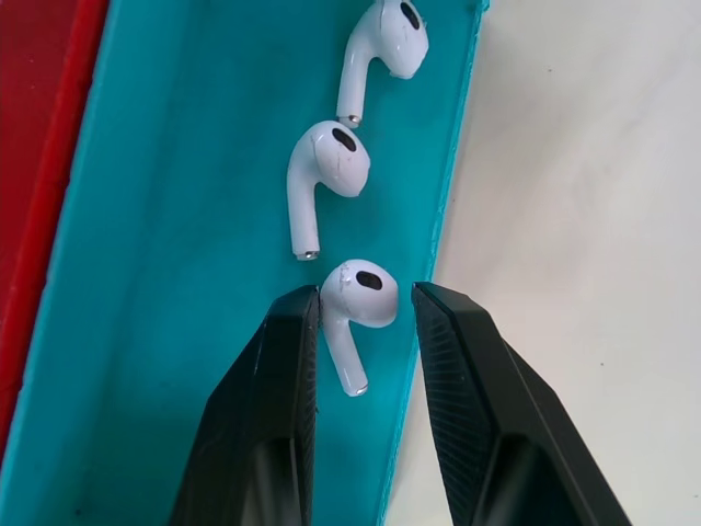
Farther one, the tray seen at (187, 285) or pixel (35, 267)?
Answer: The tray seen at (187, 285)
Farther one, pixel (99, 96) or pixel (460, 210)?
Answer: Pixel (460, 210)
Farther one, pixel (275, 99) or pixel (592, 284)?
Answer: Pixel (592, 284)
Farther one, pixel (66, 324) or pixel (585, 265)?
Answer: Pixel (585, 265)
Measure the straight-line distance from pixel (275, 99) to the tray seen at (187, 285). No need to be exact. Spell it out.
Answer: Five centimetres
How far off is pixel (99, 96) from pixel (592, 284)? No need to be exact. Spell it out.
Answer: Fourteen centimetres
